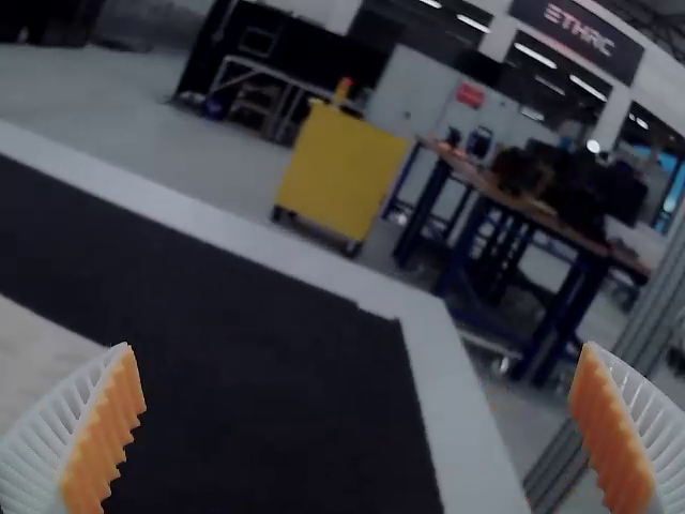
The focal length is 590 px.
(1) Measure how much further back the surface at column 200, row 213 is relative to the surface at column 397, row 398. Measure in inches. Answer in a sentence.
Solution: The gap is 15.6 inches.
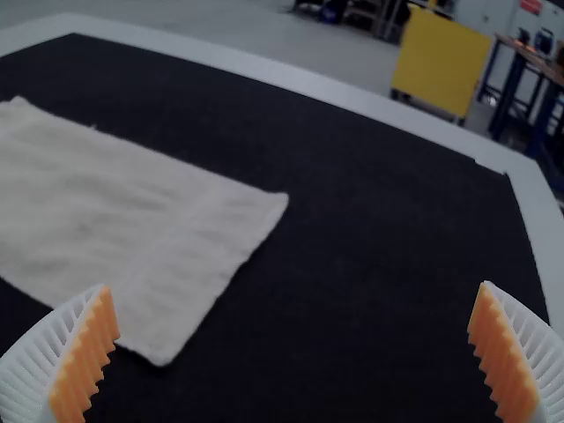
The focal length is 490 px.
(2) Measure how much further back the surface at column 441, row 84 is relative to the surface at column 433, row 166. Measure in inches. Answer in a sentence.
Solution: The gap is 130.6 inches.
